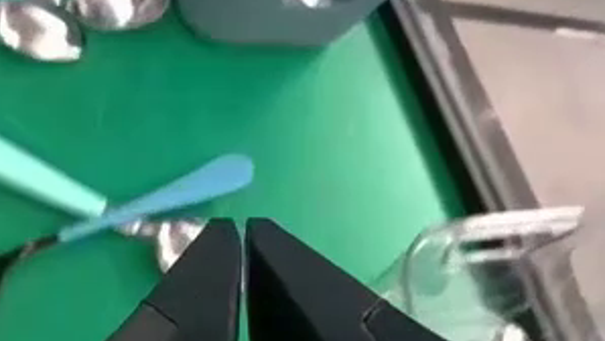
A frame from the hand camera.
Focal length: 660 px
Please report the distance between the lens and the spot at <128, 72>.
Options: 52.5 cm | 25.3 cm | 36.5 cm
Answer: 36.5 cm
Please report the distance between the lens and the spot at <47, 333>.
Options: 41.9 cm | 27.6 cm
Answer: 27.6 cm
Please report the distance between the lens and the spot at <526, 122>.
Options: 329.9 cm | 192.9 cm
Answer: 192.9 cm
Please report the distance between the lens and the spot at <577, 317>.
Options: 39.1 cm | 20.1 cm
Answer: 39.1 cm
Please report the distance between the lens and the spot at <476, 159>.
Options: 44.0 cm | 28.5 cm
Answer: 44.0 cm
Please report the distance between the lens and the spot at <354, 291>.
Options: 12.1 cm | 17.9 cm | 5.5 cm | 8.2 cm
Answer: 8.2 cm
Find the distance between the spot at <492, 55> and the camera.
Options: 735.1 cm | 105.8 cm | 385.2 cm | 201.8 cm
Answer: 201.8 cm
